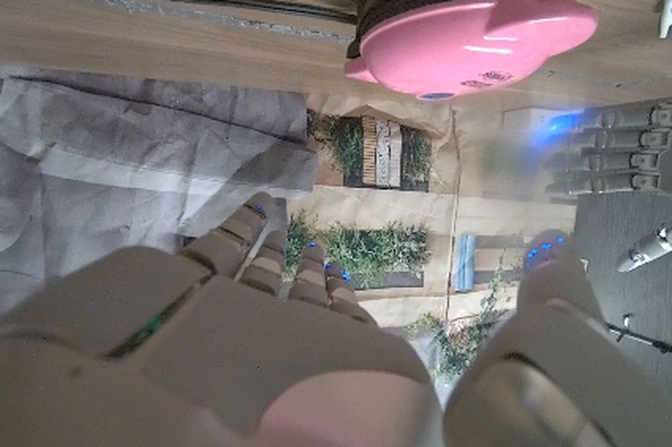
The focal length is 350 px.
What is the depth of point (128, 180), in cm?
51.3
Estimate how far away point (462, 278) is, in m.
0.81
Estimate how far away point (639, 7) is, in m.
0.29
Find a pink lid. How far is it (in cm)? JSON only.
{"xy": [460, 46], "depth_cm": 18.5}
